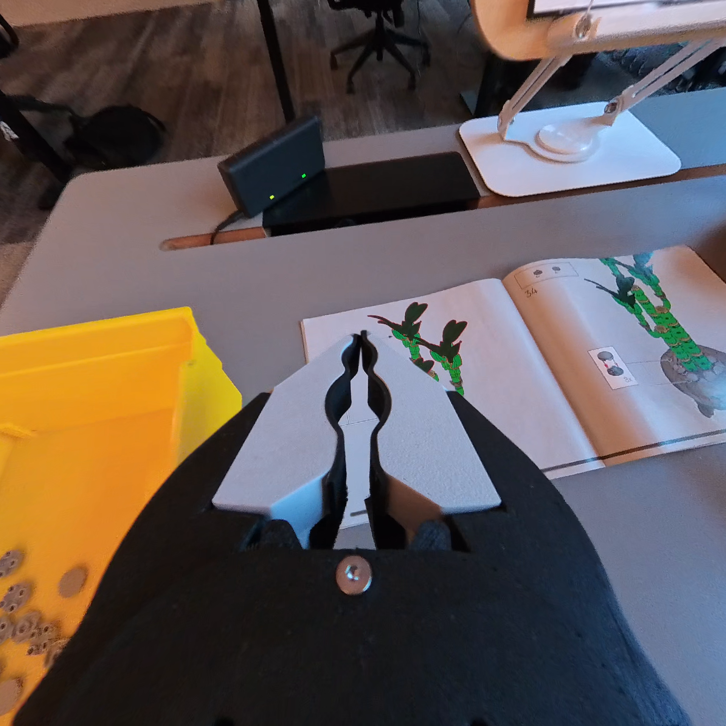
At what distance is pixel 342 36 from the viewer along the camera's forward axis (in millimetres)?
2383

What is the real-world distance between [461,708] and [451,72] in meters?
2.804

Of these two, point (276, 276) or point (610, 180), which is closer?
point (276, 276)

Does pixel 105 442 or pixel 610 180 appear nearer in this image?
pixel 105 442

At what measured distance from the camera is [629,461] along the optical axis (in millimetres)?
214

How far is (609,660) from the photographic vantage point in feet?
0.144

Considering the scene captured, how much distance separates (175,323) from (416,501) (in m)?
0.166

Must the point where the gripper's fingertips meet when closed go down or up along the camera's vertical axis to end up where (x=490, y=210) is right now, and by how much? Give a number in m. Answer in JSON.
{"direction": "up", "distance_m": 0.156}

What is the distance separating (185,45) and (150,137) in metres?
1.615

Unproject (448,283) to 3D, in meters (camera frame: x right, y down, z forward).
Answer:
(0.083, -0.078, 0.297)

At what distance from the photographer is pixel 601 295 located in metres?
0.267

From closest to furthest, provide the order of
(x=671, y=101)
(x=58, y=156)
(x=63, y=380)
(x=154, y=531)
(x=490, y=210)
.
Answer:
1. (x=154, y=531)
2. (x=63, y=380)
3. (x=490, y=210)
4. (x=671, y=101)
5. (x=58, y=156)

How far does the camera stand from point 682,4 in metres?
0.217

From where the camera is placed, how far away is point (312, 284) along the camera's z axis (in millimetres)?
306

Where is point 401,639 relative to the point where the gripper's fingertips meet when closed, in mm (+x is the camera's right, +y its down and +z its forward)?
(6, 54, -109)

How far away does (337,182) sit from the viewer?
1.244ft

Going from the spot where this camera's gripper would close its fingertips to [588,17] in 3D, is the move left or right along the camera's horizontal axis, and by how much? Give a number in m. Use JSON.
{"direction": "right", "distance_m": 0.159}

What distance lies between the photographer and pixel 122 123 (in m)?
1.648

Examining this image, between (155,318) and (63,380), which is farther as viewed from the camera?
(63,380)

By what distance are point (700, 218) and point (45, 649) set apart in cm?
63.9

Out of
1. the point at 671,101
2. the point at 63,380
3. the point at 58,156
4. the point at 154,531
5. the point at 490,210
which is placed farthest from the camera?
the point at 58,156

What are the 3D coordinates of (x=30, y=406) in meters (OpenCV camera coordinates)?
(-0.236, 0.031, 0.216)

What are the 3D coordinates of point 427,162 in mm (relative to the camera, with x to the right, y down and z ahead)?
(83, -257, 389)

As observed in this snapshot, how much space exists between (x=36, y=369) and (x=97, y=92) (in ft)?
10.700

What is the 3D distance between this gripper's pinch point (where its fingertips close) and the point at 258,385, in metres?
0.141

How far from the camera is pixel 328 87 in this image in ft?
6.562

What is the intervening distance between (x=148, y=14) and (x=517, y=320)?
186.43 inches
